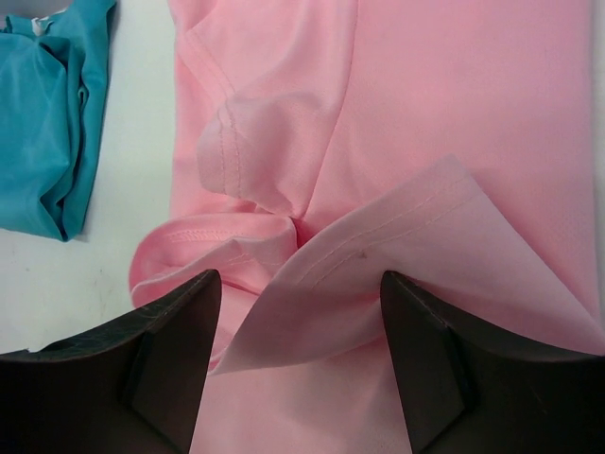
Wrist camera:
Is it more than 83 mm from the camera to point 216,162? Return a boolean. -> True
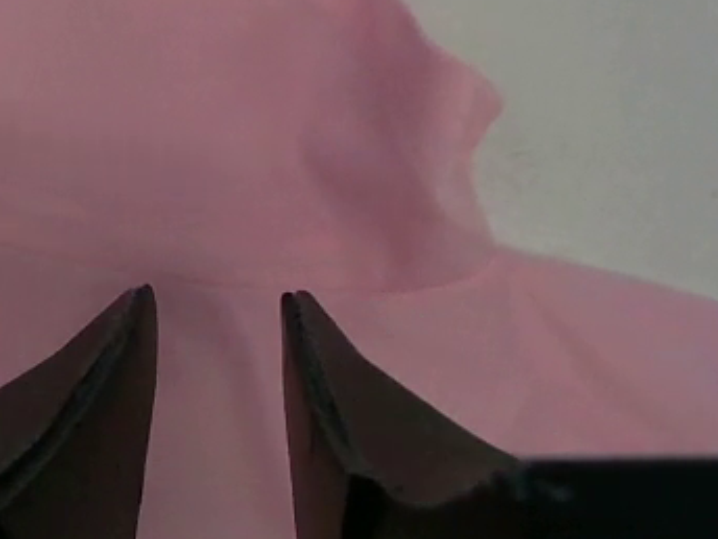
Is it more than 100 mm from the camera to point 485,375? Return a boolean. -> True
